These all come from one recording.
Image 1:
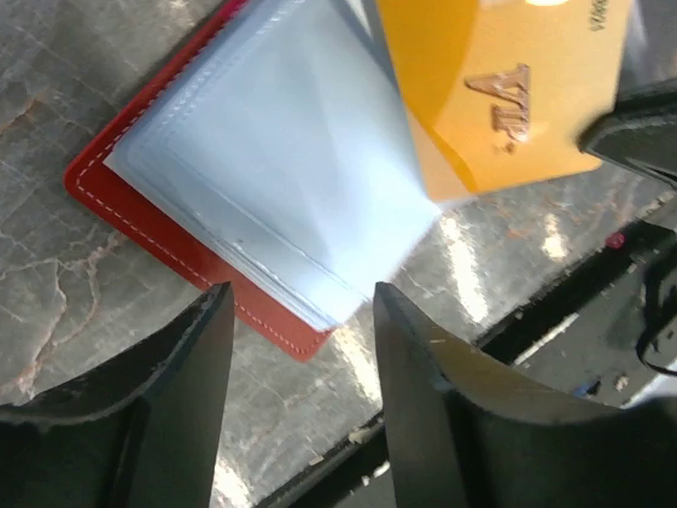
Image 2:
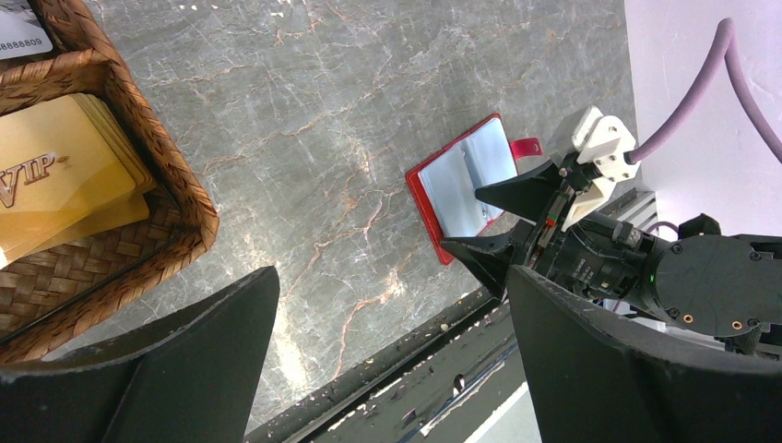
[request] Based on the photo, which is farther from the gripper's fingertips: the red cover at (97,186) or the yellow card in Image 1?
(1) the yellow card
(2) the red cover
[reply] 1
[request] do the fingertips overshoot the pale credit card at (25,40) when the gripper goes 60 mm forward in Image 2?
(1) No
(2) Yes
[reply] 1
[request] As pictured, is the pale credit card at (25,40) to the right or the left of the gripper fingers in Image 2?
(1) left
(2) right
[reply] 1
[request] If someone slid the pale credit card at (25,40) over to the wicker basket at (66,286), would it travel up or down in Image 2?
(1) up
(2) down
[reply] 2
